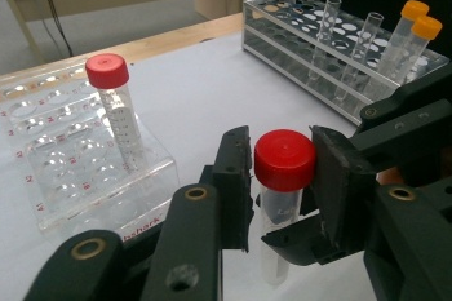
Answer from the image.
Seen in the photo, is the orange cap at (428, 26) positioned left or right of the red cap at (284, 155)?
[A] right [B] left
A
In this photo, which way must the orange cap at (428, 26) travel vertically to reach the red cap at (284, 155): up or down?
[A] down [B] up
A
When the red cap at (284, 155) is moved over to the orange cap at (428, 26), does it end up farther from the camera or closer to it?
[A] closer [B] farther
B
